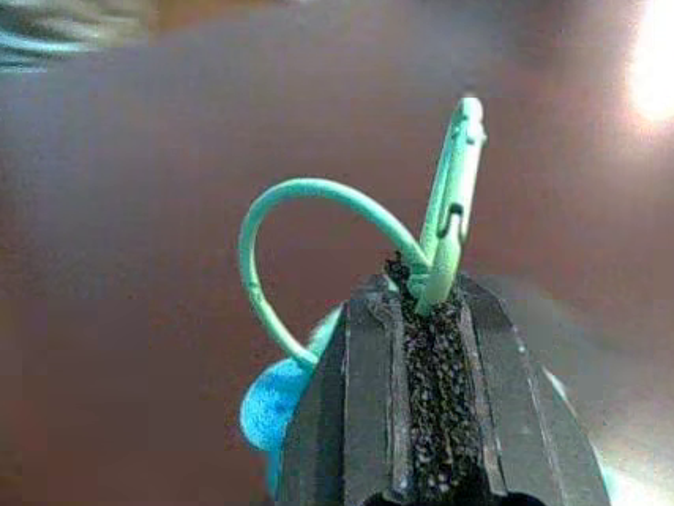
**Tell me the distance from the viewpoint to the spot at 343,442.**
72 mm

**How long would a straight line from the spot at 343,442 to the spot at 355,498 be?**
7 mm

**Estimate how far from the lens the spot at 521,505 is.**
67 mm

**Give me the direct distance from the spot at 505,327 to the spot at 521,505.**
25 mm

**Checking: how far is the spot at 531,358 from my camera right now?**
83 mm

